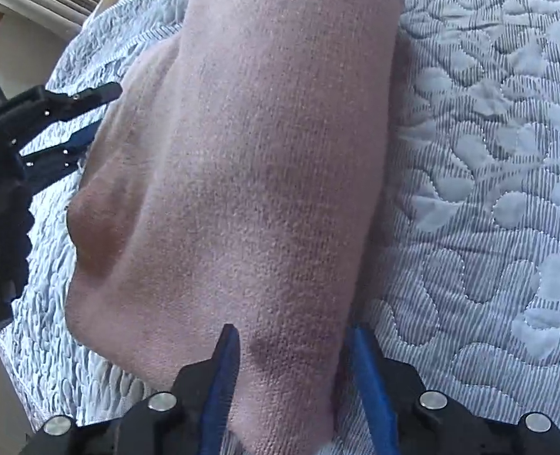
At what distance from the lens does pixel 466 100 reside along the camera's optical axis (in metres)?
0.15

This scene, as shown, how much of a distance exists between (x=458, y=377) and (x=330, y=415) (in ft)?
0.19

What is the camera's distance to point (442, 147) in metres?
0.16

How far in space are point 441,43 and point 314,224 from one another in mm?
132

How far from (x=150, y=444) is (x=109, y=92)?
0.28 m

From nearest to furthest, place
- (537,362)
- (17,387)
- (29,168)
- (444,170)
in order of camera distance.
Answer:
(537,362), (444,170), (29,168), (17,387)

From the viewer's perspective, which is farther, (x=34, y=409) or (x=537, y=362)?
(x=34, y=409)

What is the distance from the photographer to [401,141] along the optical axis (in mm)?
170

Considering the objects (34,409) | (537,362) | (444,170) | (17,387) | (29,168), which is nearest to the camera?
(537,362)

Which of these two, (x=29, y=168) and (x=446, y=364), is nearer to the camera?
(x=446, y=364)

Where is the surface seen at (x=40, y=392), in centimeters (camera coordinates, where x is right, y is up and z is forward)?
(-30.1, -20.1, 34.1)

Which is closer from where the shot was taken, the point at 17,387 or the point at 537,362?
the point at 537,362

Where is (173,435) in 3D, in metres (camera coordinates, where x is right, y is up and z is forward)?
(-0.025, -0.047, 0.069)

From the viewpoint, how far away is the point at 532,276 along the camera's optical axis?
0.376ft

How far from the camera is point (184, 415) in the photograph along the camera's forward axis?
0.08 metres

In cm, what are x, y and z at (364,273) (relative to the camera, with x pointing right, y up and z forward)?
(3.9, -2.1, 16.1)

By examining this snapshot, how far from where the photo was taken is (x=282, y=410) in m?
0.13

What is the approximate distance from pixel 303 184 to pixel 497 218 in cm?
8.3

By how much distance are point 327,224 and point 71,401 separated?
33.7 cm

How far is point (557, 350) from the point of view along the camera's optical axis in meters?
0.10

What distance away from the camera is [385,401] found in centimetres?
8.0

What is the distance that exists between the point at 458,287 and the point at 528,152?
6.9cm

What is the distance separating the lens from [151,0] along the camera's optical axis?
475 mm
